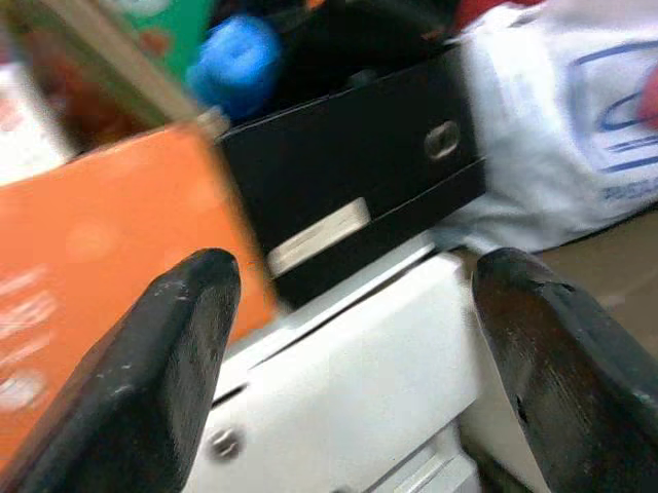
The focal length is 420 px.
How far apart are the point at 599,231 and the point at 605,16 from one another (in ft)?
0.563

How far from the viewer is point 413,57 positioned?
0.268 metres

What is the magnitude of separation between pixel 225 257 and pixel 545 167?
1.001ft

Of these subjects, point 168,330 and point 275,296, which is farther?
point 275,296

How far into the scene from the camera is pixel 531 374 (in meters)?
0.076

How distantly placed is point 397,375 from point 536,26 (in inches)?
12.46

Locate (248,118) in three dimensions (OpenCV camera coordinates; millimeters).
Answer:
(-48, -73, 236)

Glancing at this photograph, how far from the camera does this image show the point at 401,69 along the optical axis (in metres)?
0.265

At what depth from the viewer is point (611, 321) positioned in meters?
0.065

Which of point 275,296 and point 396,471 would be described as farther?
point 396,471

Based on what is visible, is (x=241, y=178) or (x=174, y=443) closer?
(x=174, y=443)

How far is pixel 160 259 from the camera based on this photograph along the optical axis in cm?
21.8

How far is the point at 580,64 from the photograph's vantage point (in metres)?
0.322

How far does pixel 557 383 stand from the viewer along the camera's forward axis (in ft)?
0.221

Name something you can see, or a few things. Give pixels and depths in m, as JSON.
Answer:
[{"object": "orange box", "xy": [94, 257], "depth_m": 0.204}]

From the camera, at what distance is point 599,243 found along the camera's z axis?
358 mm

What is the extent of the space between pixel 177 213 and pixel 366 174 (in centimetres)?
12.0

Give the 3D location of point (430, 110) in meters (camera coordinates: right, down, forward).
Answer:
(0.067, -0.094, 0.286)
